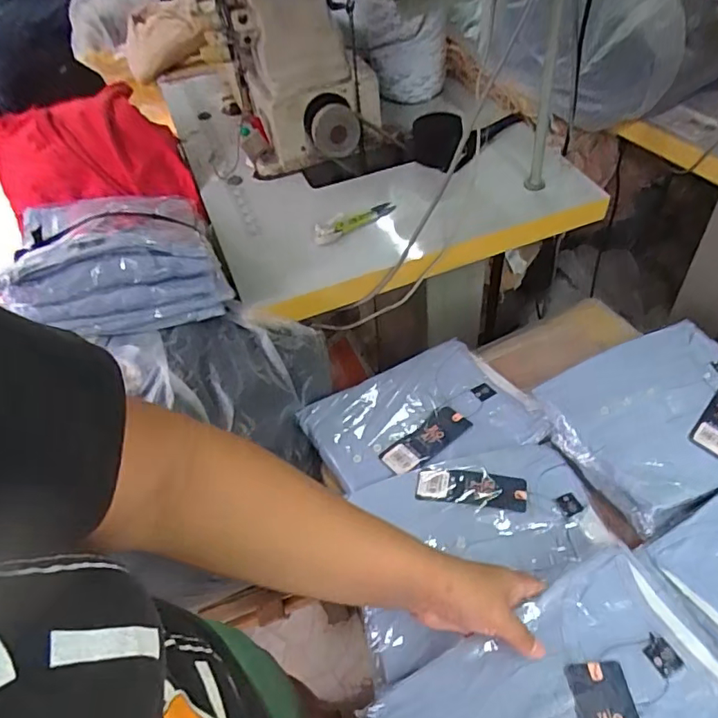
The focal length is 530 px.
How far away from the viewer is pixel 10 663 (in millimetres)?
167

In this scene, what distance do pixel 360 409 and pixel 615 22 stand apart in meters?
0.704

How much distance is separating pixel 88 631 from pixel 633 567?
426 millimetres

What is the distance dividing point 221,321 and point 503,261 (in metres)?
0.802

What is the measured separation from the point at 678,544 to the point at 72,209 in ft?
2.783

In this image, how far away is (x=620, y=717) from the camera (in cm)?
34.2

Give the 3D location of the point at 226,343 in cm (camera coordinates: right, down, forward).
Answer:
(-15.2, -1.4, 65.4)

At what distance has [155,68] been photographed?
1196 mm

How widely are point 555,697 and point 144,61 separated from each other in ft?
4.386

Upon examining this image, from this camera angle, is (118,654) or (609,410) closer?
(118,654)

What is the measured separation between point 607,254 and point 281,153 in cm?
79.3

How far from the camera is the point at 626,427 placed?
55.5 cm

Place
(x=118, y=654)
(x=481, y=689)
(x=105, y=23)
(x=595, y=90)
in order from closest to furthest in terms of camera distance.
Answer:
1. (x=118, y=654)
2. (x=481, y=689)
3. (x=595, y=90)
4. (x=105, y=23)

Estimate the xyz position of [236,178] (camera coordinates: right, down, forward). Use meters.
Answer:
(-0.178, -0.266, 0.866)

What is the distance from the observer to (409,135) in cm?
85.9

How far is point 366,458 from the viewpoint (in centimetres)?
60.6

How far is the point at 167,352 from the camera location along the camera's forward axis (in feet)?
2.042

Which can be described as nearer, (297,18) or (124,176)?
(297,18)

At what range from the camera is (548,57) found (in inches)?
27.95

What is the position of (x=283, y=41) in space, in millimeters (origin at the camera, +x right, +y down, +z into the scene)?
(-91, -406, 756)

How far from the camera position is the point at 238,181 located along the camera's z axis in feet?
2.829

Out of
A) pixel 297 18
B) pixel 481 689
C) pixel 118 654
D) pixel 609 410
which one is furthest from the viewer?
pixel 297 18

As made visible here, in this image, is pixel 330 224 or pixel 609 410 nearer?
pixel 609 410
